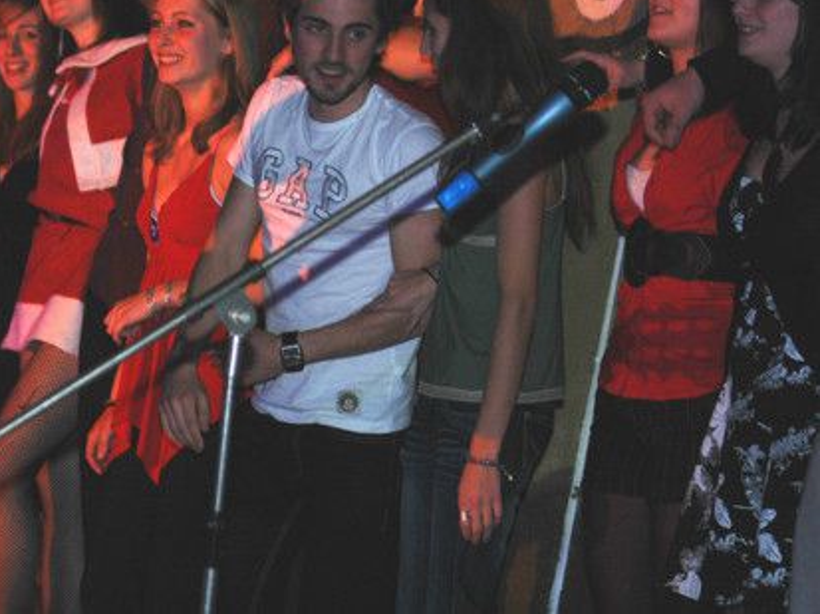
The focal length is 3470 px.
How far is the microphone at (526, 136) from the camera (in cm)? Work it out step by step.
Opposite edges: (437, 203), (600, 68)
True span across the line of sight ≈ 27.3 cm
Span in pixels = √((600 - 437)² + (203 - 68)²) = 212 px
Distance from the camera = focal length × true span / span in pixels = 3470 × 27.3 / 212 = 446.8 cm
